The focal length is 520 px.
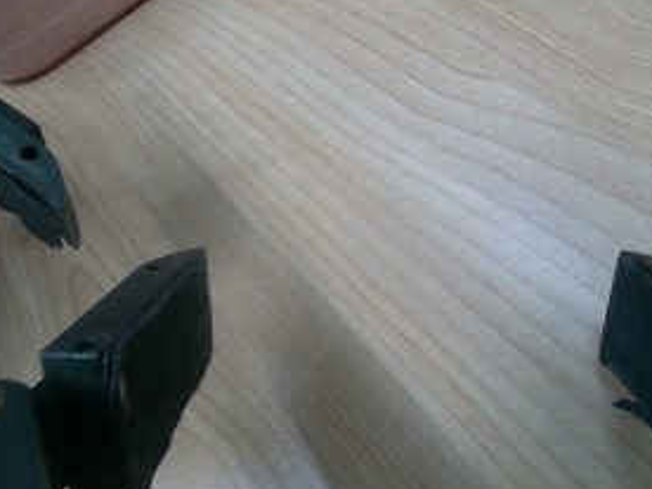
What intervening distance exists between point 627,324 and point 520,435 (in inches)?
1.25

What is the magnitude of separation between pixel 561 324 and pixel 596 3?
0.104 metres

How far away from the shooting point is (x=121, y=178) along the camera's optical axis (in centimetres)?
18.0

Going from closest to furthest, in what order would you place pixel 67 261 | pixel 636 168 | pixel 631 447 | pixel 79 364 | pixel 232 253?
1. pixel 79 364
2. pixel 631 447
3. pixel 636 168
4. pixel 232 253
5. pixel 67 261

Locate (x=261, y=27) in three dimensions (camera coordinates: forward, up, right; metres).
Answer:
(0.199, 0.083, -0.024)

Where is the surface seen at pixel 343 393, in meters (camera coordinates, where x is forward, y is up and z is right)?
(0.114, -0.033, 0.004)

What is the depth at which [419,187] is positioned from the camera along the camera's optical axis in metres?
0.136

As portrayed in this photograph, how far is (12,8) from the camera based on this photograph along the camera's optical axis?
0.690 ft

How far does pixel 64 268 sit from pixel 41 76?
115 mm

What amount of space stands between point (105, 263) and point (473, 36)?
13.4 centimetres

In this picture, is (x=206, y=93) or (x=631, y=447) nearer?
(x=631, y=447)

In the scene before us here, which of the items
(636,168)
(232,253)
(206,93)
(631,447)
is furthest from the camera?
(206,93)

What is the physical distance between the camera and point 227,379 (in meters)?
0.126

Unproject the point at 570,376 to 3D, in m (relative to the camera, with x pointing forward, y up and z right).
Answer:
(0.100, -0.027, 0.049)

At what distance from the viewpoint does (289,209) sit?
148 millimetres

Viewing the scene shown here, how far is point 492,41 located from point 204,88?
0.333ft

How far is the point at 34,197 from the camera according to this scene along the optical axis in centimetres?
11.4

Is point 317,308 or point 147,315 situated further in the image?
point 317,308

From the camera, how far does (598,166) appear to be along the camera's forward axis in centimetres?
12.2

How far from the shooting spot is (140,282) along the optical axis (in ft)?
0.248

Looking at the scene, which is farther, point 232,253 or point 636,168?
point 232,253

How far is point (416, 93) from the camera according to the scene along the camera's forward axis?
154 millimetres
